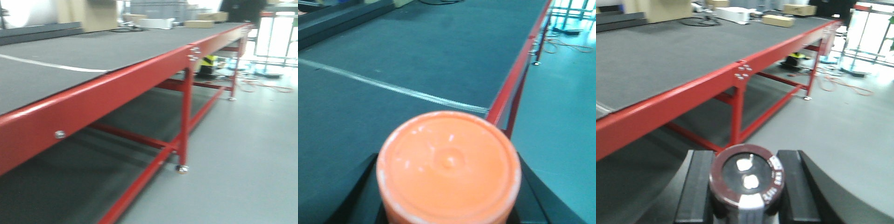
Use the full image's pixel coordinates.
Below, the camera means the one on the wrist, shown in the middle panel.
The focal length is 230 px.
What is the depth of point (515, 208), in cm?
8.1
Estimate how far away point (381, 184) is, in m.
0.08
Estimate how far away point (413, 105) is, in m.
0.68
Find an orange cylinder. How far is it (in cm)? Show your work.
Pixel: (448, 163)
Endpoints: (376, 167), (520, 167)
Span in the image = 520 - 376 = 144 px
True span ≈ 5.4 cm
Depth = focal length · true span / span in the image = 230 · 5.4 / 144 = 8.6 cm
